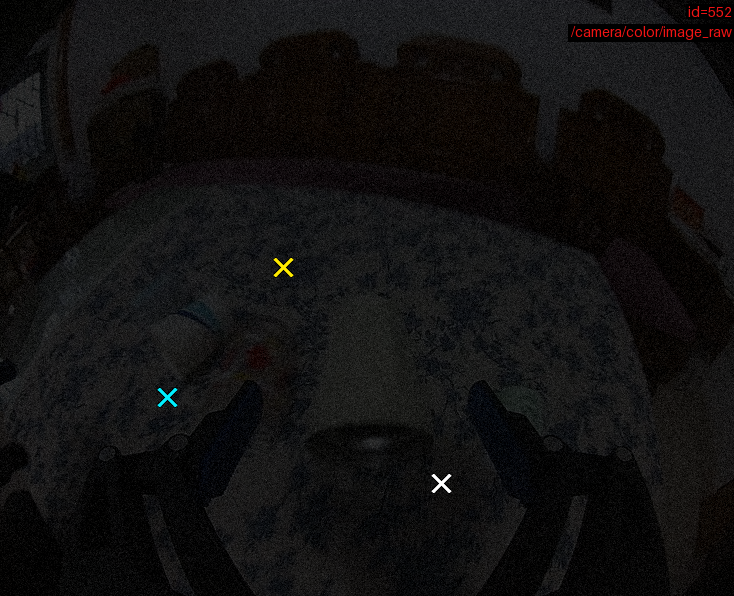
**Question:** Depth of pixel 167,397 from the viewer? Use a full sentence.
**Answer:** From the lens, pixel 167,397 is about 0.238 m away.

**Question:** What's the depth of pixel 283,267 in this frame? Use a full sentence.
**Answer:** In this image, the depth of pixel 283,267 is roughly 0.396 m.

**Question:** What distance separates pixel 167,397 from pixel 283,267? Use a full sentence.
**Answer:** Pixel 167,397 and pixel 283,267 sit about 0.241 m from each other.

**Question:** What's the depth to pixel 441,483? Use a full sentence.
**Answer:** From the lens, pixel 441,483 is about 0.201 m away.

